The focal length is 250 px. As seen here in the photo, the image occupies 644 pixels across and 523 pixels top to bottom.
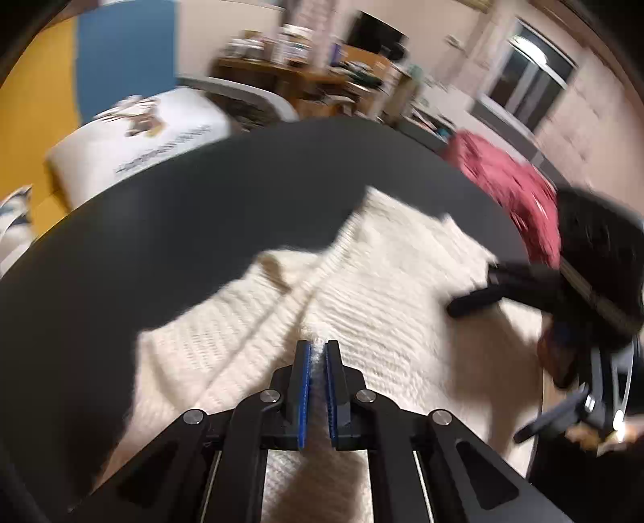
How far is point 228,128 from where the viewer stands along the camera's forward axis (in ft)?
1.88

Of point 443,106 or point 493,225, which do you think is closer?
point 493,225

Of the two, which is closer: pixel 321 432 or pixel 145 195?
pixel 321 432

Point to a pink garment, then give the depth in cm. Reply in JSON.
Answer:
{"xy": [507, 181], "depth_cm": 74.4}

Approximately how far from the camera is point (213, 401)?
0.10 metres

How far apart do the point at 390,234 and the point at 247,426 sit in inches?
7.40

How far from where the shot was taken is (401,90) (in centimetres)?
200.6

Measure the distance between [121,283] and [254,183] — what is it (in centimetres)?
16.7

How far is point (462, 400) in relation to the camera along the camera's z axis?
0.12 metres

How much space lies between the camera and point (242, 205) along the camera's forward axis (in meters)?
0.22

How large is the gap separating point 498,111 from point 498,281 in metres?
3.01

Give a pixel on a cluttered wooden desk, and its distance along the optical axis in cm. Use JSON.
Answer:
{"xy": [302, 76], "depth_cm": 73.9}

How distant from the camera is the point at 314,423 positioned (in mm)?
100

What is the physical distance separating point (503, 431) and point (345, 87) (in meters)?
1.64

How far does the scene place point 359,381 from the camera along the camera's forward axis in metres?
0.09

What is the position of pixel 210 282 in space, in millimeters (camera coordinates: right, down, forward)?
(-75, 1, 165)

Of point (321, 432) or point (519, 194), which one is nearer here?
point (321, 432)

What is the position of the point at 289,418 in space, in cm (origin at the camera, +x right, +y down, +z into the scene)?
(-0.9, 4.3, 7.0)

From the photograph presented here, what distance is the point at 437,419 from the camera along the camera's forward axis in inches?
2.41
